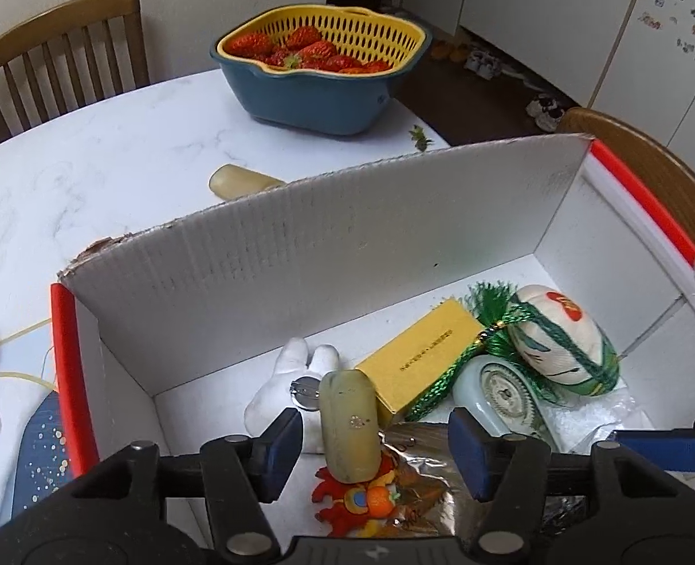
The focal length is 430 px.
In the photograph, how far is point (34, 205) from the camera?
0.313 m

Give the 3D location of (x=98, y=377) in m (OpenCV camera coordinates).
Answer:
(-0.091, 0.032, 0.134)

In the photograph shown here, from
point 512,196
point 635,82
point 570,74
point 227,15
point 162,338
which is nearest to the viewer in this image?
point 162,338

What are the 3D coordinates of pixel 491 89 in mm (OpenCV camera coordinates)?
(749, -1044, 2039)

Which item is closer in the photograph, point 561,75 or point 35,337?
point 35,337

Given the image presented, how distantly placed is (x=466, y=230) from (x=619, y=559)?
20.9 cm

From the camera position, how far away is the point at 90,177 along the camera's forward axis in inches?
13.13

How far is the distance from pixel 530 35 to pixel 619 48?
1.718 feet

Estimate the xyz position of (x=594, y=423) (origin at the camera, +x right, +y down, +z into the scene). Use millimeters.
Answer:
(136, 76, 199)

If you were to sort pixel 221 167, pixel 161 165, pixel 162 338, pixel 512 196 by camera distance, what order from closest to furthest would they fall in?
pixel 162 338
pixel 512 196
pixel 221 167
pixel 161 165

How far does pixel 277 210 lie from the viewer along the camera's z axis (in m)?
0.169

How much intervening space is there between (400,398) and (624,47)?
6.238 ft

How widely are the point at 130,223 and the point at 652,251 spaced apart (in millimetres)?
352

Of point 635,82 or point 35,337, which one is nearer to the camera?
point 35,337

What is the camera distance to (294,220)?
0.178 meters

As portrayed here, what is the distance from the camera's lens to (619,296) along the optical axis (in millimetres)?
228

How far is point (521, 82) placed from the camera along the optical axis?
2060 millimetres

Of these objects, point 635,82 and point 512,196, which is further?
point 635,82

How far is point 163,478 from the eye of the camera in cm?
8.5

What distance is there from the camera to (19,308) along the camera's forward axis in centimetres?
25.0

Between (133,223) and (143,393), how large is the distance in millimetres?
151

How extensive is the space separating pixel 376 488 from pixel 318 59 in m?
0.346

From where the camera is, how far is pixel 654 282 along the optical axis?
0.199m
